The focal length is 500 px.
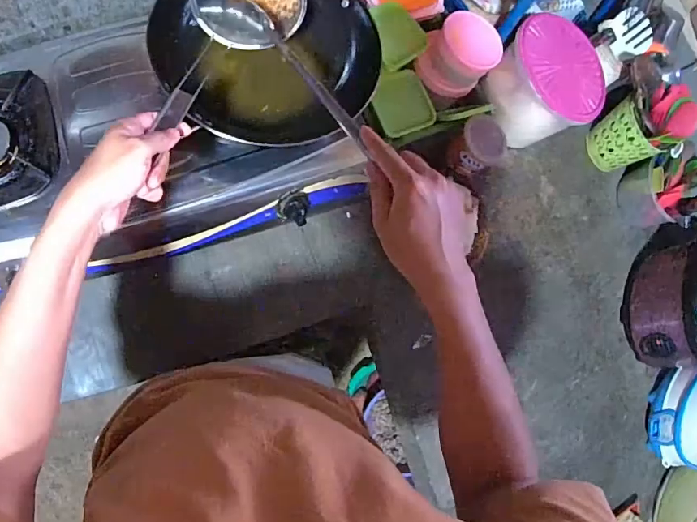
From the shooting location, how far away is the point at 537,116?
0.840 metres

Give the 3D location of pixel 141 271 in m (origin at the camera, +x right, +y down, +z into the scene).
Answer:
(-0.320, 0.022, 0.735)

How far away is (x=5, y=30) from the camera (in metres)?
0.603

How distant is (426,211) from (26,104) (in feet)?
1.975

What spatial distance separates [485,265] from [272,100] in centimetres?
49.8

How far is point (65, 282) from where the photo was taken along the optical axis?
347mm

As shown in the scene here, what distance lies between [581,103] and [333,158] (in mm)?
470

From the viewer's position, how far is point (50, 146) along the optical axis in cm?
61.0

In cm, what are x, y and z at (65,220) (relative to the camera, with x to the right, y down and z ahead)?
(-21.4, -2.6, 33.5)

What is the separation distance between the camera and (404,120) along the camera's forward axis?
2.714 feet

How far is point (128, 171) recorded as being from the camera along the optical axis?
372 mm

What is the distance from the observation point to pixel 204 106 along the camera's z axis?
67.3cm

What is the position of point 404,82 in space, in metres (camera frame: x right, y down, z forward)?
(0.105, -0.301, 0.822)

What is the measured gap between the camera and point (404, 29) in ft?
2.651

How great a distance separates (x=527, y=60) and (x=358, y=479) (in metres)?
0.715

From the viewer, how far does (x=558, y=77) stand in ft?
2.587
